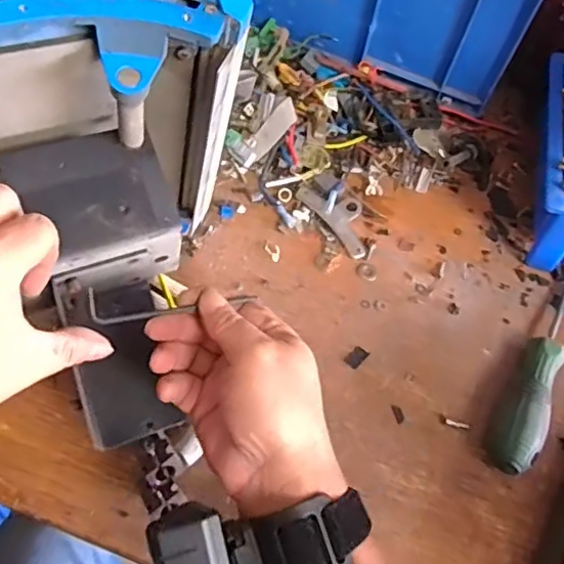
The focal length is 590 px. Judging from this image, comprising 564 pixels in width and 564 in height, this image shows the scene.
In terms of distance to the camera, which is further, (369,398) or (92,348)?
(369,398)

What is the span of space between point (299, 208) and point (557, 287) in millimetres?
234

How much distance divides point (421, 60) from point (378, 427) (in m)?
0.384

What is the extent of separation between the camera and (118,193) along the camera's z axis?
13.17 inches

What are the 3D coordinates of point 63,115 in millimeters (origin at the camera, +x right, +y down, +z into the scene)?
(-131, -101, 345)

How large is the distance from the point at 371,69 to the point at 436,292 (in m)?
0.257

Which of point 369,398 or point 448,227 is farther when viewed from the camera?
point 448,227

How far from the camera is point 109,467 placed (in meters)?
0.402

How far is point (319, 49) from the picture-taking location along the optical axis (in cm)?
62.8

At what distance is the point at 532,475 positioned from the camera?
0.444 meters

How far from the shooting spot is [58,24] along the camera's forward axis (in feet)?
0.893

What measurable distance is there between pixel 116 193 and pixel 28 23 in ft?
0.336

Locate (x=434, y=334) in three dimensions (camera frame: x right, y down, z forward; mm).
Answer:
(124, 40, 496)

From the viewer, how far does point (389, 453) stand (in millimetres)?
442

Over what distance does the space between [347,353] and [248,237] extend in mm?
131

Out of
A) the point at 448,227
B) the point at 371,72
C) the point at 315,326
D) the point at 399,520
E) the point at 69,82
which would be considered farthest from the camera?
the point at 371,72

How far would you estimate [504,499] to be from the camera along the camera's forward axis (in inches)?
17.20

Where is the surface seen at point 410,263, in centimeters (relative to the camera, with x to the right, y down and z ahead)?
(11.3, -1.8, 52.6)

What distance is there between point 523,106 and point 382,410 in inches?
15.21

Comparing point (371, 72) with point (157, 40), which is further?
point (371, 72)

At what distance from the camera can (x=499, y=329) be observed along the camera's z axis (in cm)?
50.5

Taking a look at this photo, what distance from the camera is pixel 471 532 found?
0.425 metres

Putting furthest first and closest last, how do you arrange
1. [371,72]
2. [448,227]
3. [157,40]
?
[371,72] → [448,227] → [157,40]
